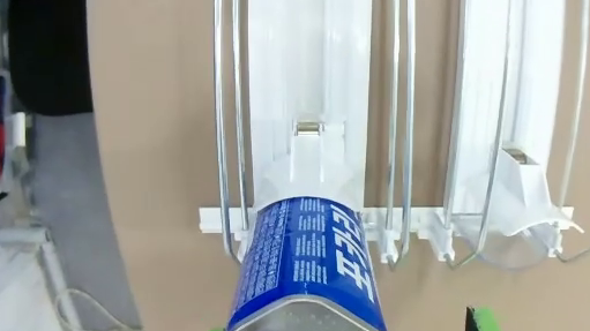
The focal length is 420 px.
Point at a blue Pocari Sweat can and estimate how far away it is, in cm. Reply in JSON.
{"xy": [311, 296], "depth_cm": 11.5}
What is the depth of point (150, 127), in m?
0.229
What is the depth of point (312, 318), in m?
0.117
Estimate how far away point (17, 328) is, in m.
1.095
